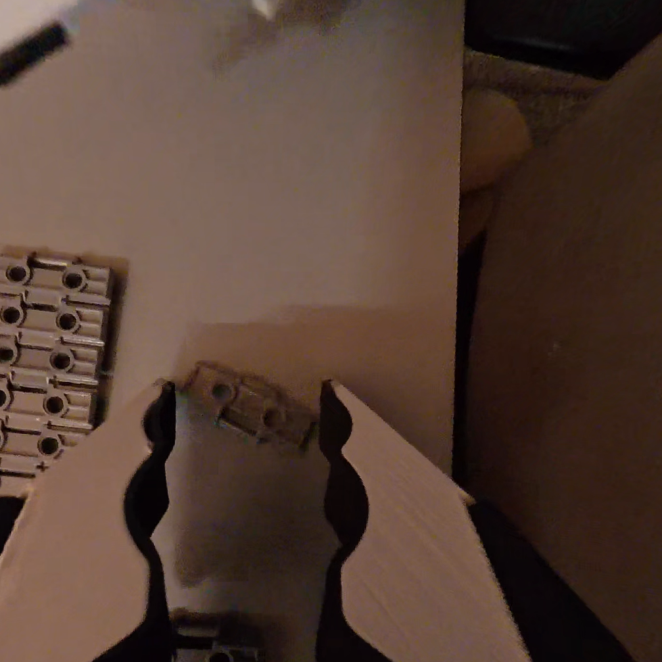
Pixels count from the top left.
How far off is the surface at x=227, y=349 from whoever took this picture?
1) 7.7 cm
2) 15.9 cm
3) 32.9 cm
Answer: 2)
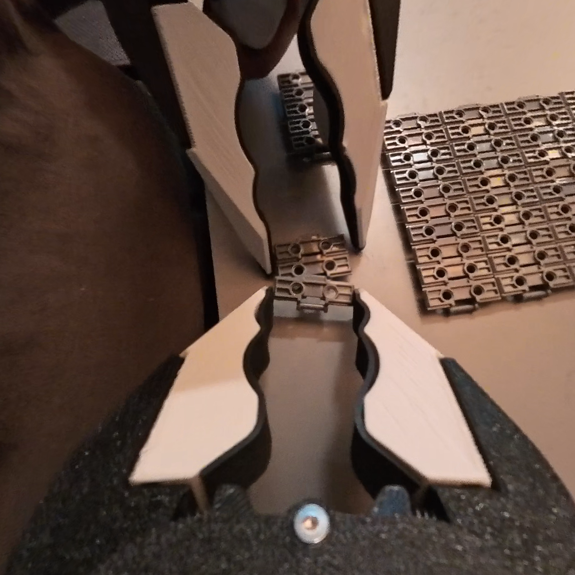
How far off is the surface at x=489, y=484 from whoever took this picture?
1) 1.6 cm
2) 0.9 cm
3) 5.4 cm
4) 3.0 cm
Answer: 3)
